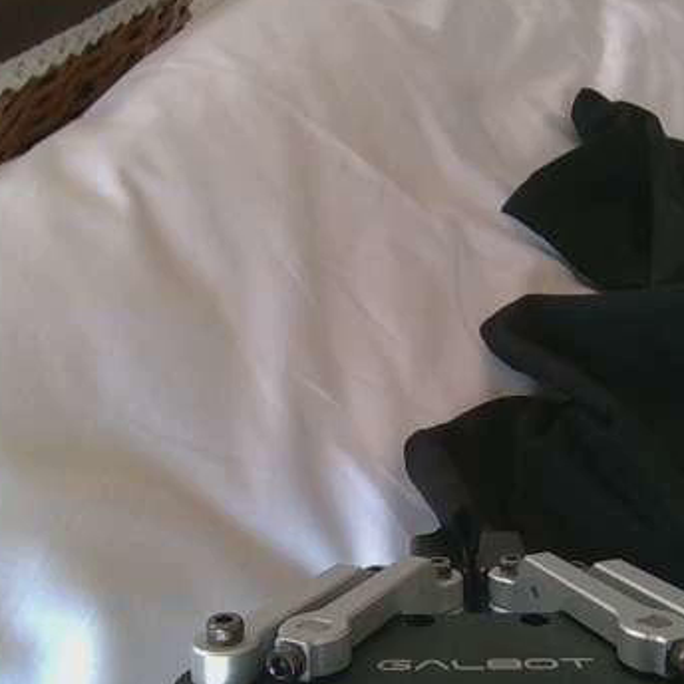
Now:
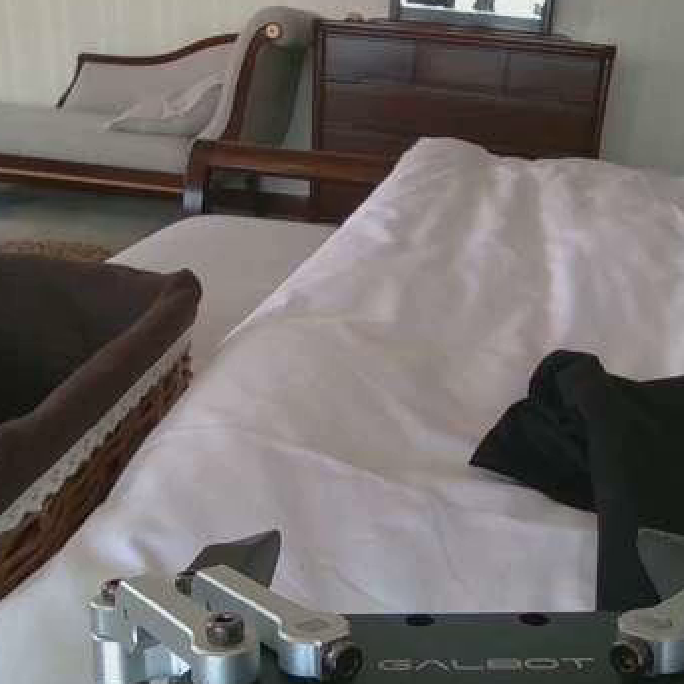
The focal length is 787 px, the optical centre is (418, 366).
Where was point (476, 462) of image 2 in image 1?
[508, 210]
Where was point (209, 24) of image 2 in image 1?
out of view
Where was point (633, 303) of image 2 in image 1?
[683, 103]
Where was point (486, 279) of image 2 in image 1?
[538, 22]
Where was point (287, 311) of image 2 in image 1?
out of view
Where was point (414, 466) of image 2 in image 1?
[441, 194]
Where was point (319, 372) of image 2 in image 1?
[353, 54]
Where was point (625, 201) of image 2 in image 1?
out of view
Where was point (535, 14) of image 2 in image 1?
out of view
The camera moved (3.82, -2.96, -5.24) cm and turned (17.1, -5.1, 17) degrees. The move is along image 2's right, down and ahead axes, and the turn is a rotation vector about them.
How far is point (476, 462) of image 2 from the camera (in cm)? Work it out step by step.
In image 1: (508, 210)
Lens distortion: small
Without the rotation = (508, 210) rotated by (-17.1, 5.1, -17) degrees = (562, 414)
Shift in x = 562 − 476 = 86 px
Pixels from centre = 562 − 418 = 144 px
Depth = (focal length × move right − pixels from centre × move ahead) / shift = (787 × 3.82 − 144 × (-5.24)) / 86 = (3006.34 − (-754.56)) / 86 = 3760.9 / 86 = 43.7 cm
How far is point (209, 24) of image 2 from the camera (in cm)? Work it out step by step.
In image 1: out of view, so can't triangulate
Depth by eye ≈ 334.8 cm
